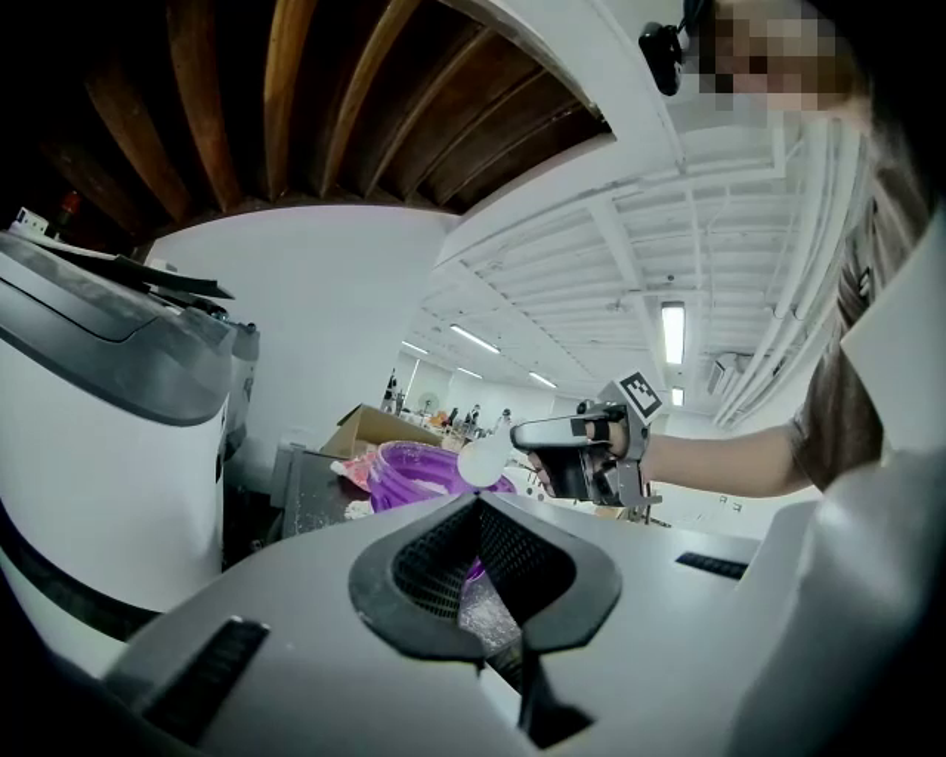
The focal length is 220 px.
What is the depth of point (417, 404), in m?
5.429
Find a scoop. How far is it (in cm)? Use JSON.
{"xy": [481, 462], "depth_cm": 21.4}
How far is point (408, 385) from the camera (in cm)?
534.5
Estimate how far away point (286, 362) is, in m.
1.065
